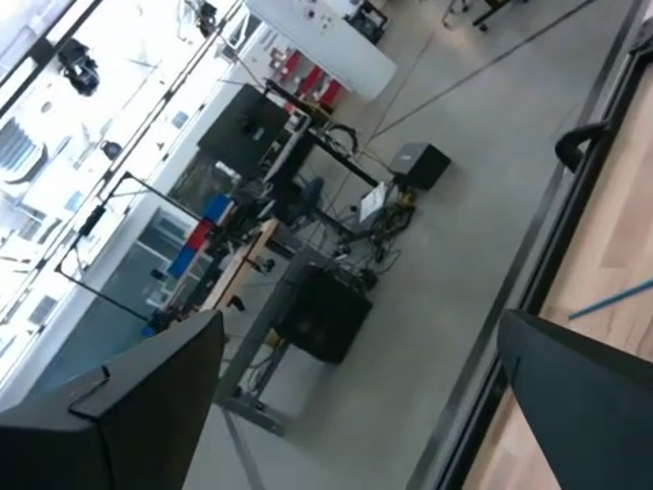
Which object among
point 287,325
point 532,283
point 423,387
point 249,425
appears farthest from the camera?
point 249,425

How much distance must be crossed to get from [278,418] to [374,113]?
135.20 inches

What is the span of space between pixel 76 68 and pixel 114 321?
88.61 inches

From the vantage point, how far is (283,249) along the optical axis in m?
3.324

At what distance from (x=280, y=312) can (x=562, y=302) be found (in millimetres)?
2442

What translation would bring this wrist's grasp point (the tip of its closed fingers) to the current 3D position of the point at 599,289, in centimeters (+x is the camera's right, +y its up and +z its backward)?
(28.8, -2.8, -36.9)

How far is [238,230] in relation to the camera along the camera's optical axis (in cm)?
345.5

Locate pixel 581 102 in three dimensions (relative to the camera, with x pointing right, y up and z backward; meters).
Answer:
(1.336, 0.745, -2.313)

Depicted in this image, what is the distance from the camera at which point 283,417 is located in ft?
10.196

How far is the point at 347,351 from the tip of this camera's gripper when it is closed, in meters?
2.885

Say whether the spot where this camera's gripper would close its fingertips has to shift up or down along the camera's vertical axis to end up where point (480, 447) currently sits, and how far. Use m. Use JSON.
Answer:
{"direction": "down", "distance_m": 0.206}

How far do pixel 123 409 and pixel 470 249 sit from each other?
247.1 centimetres

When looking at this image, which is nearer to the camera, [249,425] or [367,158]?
[249,425]

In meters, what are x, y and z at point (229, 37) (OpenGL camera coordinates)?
(-1.019, 2.167, -4.594)

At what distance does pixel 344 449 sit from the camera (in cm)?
226.9

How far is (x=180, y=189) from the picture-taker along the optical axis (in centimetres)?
401.4

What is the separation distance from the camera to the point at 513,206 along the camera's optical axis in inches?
90.31

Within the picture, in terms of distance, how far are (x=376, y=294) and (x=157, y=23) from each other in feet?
11.089

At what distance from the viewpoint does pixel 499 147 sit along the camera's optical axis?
2776 millimetres

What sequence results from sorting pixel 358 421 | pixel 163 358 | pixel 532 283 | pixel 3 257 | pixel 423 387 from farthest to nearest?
pixel 3 257
pixel 358 421
pixel 423 387
pixel 532 283
pixel 163 358

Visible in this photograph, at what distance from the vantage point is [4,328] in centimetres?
387.4

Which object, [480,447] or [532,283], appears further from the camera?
[532,283]

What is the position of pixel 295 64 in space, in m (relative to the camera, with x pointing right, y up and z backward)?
(-0.341, 1.991, -4.874)

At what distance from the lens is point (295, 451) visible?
2.676 metres

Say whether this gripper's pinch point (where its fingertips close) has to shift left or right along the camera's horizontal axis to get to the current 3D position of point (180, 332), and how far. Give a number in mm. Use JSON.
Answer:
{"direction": "left", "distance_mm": 39}

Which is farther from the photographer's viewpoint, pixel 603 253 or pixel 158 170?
pixel 158 170

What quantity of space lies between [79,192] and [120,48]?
1391 mm
